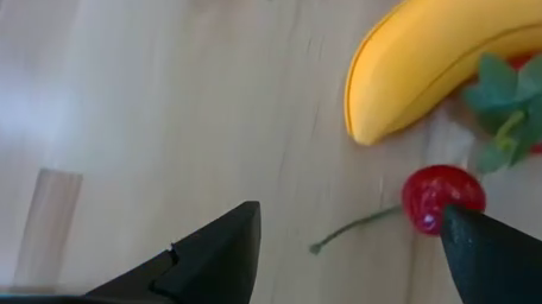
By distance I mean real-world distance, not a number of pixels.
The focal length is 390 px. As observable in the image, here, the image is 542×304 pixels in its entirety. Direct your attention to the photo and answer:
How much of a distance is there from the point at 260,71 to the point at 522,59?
9.7cm

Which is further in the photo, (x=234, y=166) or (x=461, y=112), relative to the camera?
(x=234, y=166)

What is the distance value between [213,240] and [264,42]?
0.104 metres

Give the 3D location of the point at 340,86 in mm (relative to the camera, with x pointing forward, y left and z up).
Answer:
(151, -28, 26)

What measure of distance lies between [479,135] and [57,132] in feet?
0.587

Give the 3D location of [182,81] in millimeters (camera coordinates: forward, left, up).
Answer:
(170, 37, 30)

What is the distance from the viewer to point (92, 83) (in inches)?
7.18

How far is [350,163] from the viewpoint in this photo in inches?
5.75

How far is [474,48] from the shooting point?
0.372 ft

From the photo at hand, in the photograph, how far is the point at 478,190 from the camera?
0.384ft

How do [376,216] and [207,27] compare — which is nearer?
[376,216]

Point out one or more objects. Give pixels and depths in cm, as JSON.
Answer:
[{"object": "banana", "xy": [467, 35], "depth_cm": 11.3}, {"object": "strawberry", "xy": [535, 100], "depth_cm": 10.7}, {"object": "red cherry", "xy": [442, 195], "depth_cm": 11.8}]

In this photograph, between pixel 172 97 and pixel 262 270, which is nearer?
pixel 262 270

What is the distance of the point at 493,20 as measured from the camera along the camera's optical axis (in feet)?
0.365

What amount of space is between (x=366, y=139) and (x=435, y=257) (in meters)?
0.050

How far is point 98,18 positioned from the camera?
7.35 inches

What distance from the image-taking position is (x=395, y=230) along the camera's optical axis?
0.454 ft

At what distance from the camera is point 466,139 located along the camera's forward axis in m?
0.135
